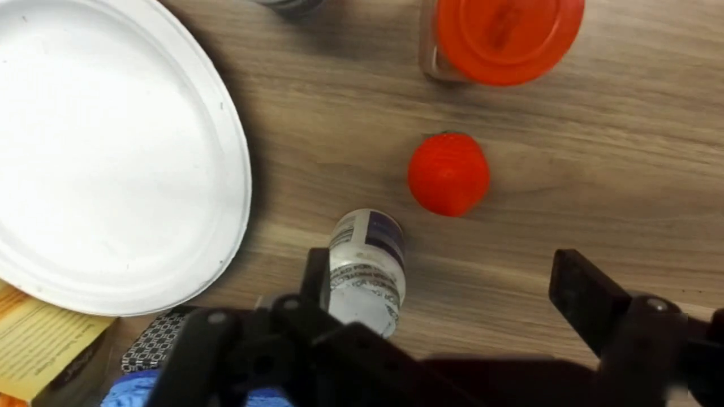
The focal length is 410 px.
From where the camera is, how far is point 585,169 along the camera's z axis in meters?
0.243

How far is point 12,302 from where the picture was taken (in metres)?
0.280

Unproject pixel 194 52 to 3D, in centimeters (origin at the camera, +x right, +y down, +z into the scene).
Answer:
(-8.9, -8.1, 21.8)

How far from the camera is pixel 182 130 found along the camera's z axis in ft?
0.825

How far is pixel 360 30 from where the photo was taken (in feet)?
0.746

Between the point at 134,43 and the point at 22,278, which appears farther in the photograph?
the point at 22,278

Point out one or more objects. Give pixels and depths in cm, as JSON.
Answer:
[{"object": "purple-labelled bottle", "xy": [367, 268], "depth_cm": 19.4}, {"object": "strawberry", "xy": [448, 174], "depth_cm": 20.6}, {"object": "white plate", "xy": [113, 164], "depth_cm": 26.3}]

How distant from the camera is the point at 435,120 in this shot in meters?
0.240

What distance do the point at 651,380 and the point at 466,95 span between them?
7.15 inches

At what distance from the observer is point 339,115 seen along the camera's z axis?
0.800 ft

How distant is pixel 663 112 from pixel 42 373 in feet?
1.270

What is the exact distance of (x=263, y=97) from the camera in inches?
9.59

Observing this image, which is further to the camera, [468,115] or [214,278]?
[214,278]

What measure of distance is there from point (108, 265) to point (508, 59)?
0.284 metres

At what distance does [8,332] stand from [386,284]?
0.811ft

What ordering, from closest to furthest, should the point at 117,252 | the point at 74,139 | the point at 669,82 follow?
1. the point at 669,82
2. the point at 74,139
3. the point at 117,252

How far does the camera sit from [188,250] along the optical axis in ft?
0.899

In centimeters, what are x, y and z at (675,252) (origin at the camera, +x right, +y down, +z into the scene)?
(19.1, 2.8, 25.5)
